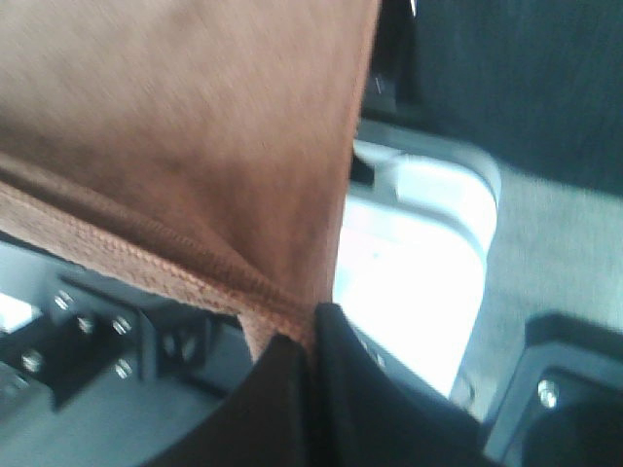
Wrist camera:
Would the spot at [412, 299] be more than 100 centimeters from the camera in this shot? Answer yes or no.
no

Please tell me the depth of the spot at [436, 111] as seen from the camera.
about 22.3 centimeters

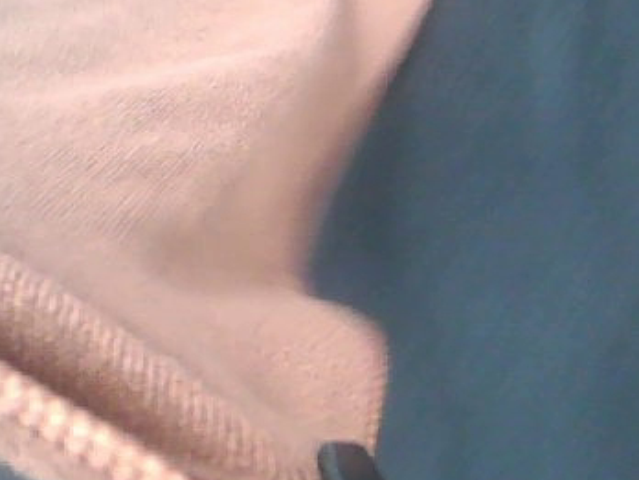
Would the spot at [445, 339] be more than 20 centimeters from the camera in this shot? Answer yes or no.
yes

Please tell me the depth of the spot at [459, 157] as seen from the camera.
about 47.3 centimeters

